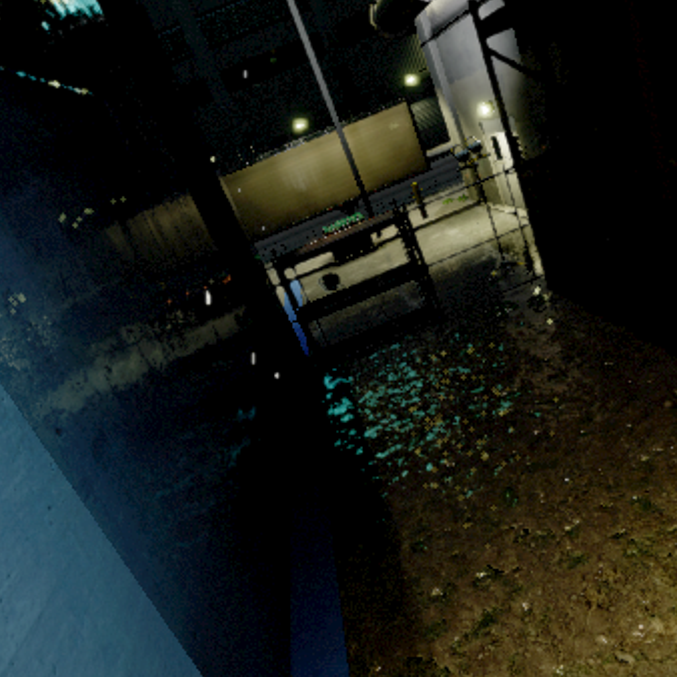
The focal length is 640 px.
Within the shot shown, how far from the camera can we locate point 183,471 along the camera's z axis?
494 centimetres

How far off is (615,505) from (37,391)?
4750 millimetres

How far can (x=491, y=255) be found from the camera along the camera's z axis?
49.3 ft

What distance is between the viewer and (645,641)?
4.15 m

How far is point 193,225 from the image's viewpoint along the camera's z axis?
9874 millimetres

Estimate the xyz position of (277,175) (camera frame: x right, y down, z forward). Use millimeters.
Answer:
(-2158, -6094, 25420)

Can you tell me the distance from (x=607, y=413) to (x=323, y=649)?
4.03m

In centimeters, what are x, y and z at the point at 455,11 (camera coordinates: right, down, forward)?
(312, -832, 1706)

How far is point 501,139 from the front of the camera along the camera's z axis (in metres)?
17.5

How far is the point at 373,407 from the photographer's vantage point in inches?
383

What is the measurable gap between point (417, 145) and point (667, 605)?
75.9 ft

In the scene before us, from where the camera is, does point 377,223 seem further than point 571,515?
Yes

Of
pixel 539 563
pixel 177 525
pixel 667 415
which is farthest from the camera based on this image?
pixel 667 415

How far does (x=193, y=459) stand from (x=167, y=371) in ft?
2.75

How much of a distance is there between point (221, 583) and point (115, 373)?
1.69m

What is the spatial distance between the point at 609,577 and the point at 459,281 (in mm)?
9821

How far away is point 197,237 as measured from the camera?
977 centimetres

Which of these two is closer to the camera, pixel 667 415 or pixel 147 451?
pixel 147 451

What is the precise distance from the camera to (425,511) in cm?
667

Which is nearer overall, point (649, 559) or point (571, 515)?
point (649, 559)

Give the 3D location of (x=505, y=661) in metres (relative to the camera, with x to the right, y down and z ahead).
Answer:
(1.26, 2.42, 4.49)

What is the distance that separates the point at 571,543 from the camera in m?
5.33

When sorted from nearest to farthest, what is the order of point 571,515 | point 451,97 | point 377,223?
1. point 571,515
2. point 377,223
3. point 451,97
